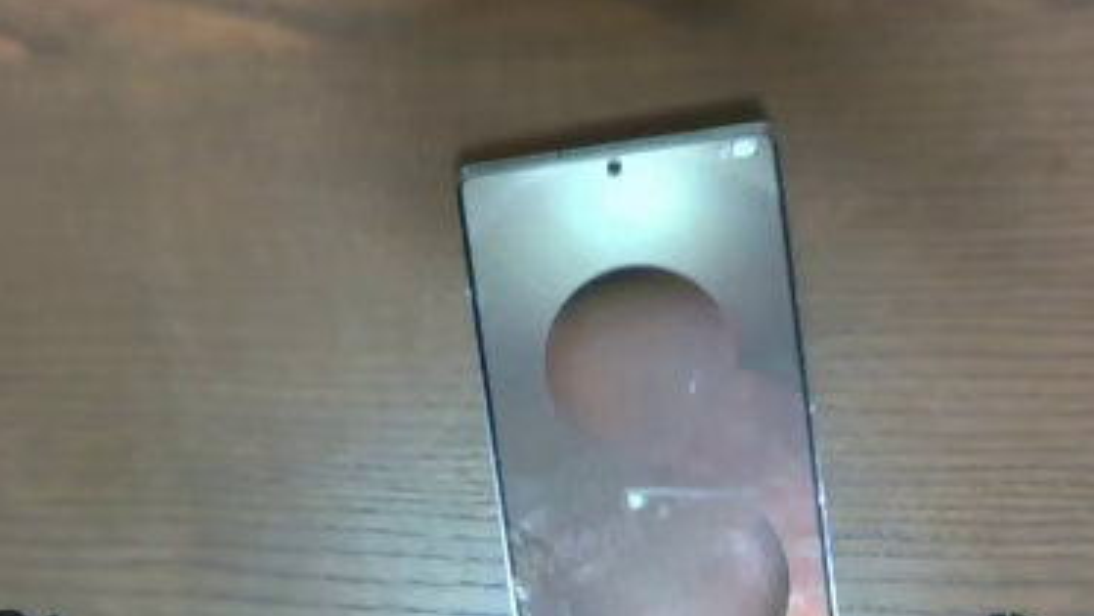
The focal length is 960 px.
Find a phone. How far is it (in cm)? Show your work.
Position in the image: (629, 230)
Opposite edges: (499, 492), (813, 451)
Apparent span = √((813 - 499)² + (492 - 451)²) = 317 px
Actual span ≈ 7.5 cm
Depth = focal length · actual span / apparent span = 960 · 7.5 / 317 = 22.7 cm
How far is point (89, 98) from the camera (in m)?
0.242
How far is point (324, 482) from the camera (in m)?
0.244
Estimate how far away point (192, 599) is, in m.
0.249
